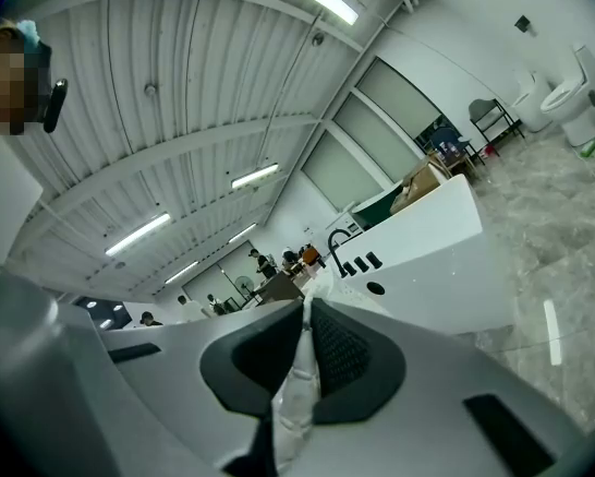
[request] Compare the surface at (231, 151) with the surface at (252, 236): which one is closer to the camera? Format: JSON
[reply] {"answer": "surface at (231, 151)"}
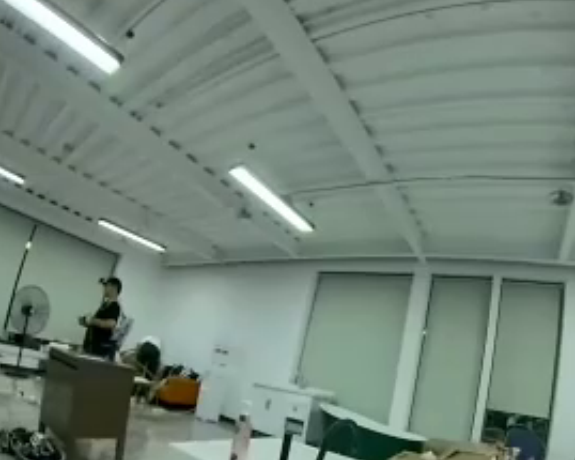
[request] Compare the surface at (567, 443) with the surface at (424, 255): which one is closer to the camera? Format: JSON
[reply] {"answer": "surface at (567, 443)"}
